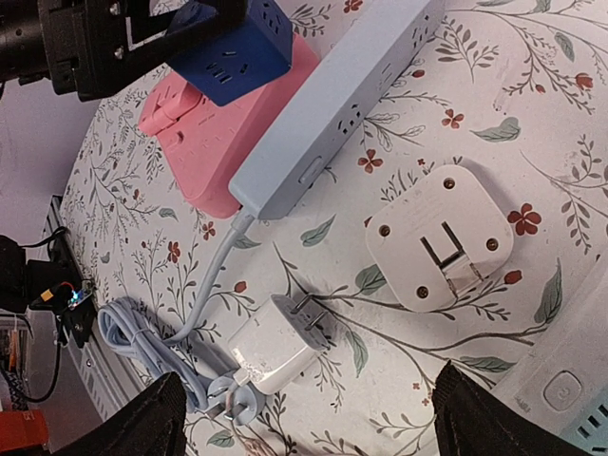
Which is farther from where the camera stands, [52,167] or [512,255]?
[52,167]

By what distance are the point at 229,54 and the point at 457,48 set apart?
137mm

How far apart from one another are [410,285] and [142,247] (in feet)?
0.818

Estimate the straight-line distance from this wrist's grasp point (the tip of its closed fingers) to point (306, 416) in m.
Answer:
0.106

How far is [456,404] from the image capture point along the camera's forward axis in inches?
3.03

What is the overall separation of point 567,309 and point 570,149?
8.2 centimetres

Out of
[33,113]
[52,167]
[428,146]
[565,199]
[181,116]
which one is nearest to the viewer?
[565,199]

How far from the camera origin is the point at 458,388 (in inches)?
3.04

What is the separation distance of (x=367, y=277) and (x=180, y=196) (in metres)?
0.177

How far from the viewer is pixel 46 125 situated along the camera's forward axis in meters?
0.413

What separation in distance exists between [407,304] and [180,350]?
18.9 centimetres

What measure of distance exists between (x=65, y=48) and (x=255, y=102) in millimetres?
112

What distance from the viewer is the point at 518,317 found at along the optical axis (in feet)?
0.429

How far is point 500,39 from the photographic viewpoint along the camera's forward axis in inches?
5.96

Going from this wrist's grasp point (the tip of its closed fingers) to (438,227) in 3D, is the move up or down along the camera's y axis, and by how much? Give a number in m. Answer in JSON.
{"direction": "up", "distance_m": 0.052}

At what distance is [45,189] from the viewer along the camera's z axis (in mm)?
467

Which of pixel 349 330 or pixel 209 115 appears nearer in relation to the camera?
pixel 349 330

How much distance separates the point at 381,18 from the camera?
14.7cm

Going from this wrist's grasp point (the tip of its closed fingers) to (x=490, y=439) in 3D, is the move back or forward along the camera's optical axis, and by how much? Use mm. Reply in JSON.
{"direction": "back", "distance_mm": 36}

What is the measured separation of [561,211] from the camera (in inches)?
4.99

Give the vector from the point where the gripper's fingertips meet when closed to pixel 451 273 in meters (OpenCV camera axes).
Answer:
(0.066, -0.031, 0.045)

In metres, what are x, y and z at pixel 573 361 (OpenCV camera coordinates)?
(0.109, 0.055, 0.092)

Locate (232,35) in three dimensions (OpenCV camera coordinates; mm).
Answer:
(-39, -101, 148)

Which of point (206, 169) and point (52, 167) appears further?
point (52, 167)

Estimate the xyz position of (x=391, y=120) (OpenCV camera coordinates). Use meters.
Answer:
(0.051, -0.063, 0.181)

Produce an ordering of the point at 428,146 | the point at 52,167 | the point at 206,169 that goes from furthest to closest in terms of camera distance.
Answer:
the point at 52,167
the point at 206,169
the point at 428,146

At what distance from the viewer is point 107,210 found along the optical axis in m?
0.338
